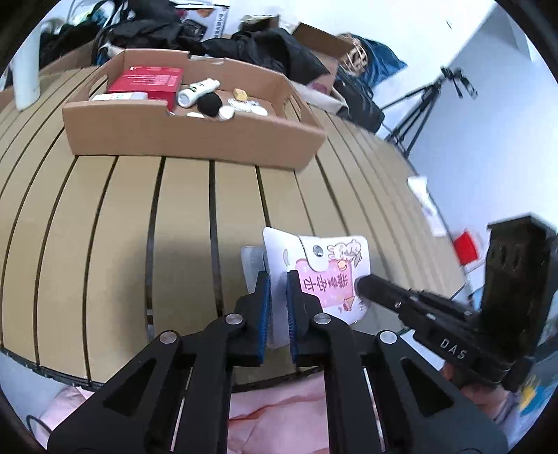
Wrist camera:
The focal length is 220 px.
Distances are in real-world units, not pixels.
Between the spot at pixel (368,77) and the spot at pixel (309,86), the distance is 19.3 inches.
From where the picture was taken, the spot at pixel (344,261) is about 6.4 inches away.
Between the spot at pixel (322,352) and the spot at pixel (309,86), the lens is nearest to the spot at pixel (322,352).
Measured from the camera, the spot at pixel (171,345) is 2.3 inches away.
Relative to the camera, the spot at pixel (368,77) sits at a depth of 29.7 inches.
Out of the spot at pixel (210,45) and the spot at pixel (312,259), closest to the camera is the spot at pixel (312,259).
